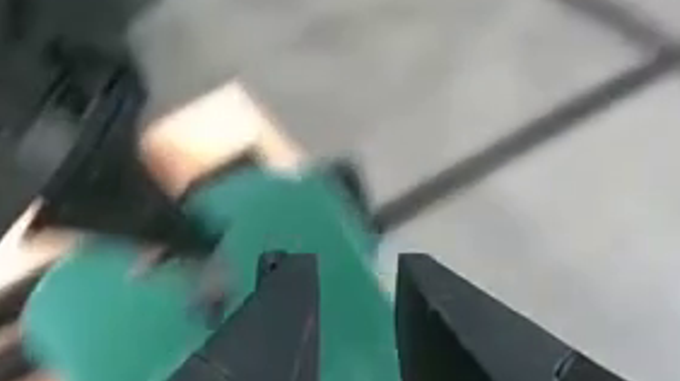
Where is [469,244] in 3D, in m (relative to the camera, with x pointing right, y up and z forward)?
(0.258, -0.108, 1.610)

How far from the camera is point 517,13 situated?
210.4cm

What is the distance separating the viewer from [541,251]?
1.57 meters

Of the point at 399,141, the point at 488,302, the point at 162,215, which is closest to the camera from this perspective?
the point at 488,302

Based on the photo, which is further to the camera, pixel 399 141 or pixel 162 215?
pixel 399 141

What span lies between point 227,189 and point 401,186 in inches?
51.01

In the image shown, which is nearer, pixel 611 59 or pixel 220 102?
pixel 220 102

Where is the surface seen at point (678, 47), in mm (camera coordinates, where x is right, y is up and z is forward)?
(803, 343, 1894)

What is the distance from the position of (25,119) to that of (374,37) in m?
1.95

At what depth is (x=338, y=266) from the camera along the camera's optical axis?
47.7 centimetres

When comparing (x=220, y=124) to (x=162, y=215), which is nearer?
(x=162, y=215)

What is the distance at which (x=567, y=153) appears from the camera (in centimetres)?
173.2

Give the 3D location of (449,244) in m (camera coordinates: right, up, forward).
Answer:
(0.220, -0.109, 1.619)

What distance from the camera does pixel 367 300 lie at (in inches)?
17.28

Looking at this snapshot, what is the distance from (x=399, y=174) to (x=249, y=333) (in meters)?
1.71

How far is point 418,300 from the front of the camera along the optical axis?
0.10m

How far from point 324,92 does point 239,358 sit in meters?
1.98

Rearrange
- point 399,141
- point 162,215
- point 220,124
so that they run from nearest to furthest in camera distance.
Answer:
point 162,215
point 220,124
point 399,141

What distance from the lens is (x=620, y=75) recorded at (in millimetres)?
1865

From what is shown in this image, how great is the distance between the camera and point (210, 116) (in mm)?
701

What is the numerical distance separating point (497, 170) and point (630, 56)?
479mm

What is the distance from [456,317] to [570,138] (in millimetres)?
1746

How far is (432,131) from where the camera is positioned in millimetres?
1858
